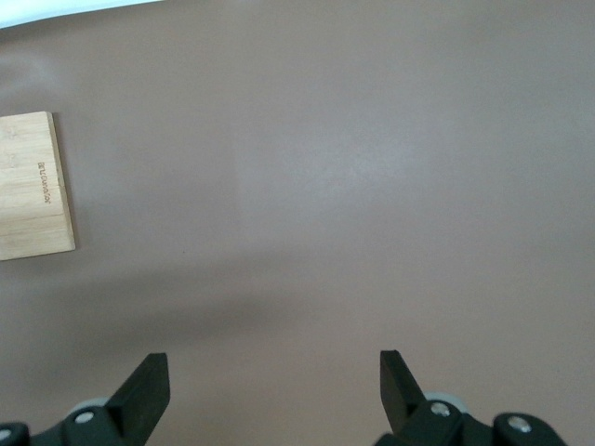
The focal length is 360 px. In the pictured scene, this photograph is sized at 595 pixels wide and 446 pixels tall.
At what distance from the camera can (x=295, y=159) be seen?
0.614m

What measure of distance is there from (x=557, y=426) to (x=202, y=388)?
0.640 meters

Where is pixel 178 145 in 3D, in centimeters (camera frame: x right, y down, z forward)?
(-20.7, -13.5, 61.2)

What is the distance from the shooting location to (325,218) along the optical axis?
620 millimetres

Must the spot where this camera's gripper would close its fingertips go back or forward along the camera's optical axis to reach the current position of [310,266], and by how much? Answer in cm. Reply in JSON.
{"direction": "forward", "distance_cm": 46.1}

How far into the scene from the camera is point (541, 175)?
24.29 inches

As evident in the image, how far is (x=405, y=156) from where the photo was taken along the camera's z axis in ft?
2.016

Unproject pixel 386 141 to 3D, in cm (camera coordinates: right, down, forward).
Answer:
(14.8, -14.1, 61.3)

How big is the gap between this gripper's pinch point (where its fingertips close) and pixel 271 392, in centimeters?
53.2

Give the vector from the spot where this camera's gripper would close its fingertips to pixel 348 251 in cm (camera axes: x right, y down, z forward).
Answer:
(9.5, -1.3, 46.0)

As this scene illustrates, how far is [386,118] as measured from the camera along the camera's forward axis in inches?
24.05

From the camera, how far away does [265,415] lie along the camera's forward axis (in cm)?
64.0

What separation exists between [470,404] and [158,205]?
65.6 cm

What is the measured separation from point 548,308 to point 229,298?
1.846 feet

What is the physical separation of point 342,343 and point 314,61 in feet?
1.600

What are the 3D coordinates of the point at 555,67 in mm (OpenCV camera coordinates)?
(435, -267, 606)

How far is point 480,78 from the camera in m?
0.607

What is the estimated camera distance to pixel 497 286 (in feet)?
2.061

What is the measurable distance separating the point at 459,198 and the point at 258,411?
516 mm

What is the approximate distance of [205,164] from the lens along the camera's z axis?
2.014ft

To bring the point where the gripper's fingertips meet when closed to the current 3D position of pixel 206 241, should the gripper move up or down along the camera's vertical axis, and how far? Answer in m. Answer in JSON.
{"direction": "up", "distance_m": 0.031}

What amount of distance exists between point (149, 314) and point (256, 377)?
0.718 ft
